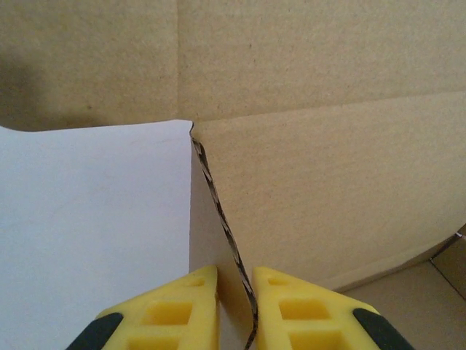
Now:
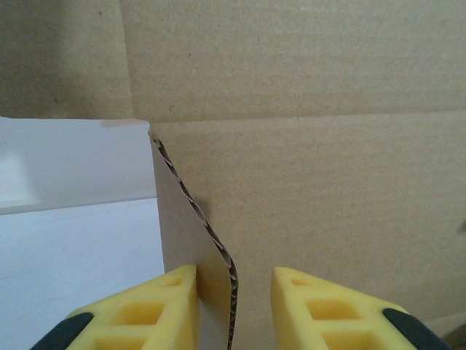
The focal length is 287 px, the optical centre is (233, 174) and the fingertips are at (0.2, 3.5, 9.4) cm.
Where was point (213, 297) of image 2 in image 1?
[232, 299]
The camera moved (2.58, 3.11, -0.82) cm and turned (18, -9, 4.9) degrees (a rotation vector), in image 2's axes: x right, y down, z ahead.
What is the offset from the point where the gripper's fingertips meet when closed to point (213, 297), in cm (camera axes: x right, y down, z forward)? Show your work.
Match in image 1: (232, 299)
Lens distortion: small
Without the rotation = (232, 299) rotated by (-18, 9, -4.9) degrees = (301, 429)
Shift in y = 429 - 297 = 132 px
Pixels from centre = 429 - 174 = 255 px
Depth = (focal length * move down - pixels from centre * move ahead) / shift = (287 * 3.11 - 255 * (-0.82)) / 132 = (892.57 - (-209.1)) / 132 = 1101.67 / 132 = 8.3 cm
Right of the camera = (x - centre x) * depth / focal length = (213 - 233) * 8.3 / 287 = -0.6 cm
Down from the camera = (y - centre y) * depth / focal length = (297 - 174) * 8.3 / 287 = 3.6 cm
Offset = (right, down, depth) - fingertips = (-0.6, 3.6, 8.3) - (0.2, 3.5, 9.4) = (-0.8, 0.1, -1.1) cm
Between the fingers? yes
